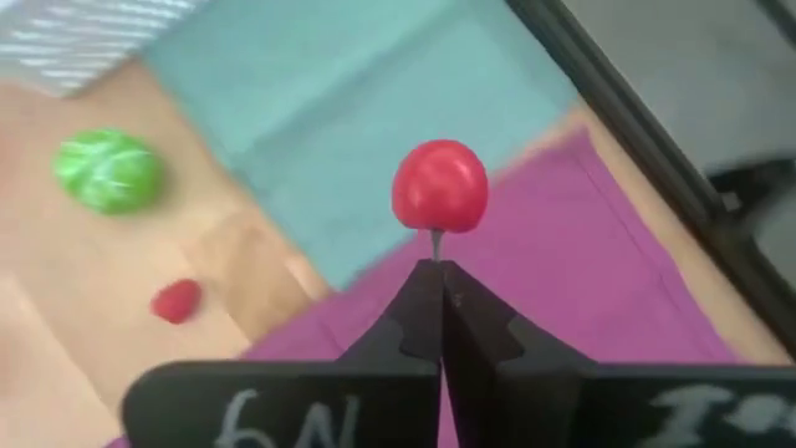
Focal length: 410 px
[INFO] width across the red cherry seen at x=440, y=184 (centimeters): 2.4
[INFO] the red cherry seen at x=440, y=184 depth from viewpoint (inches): 3.8
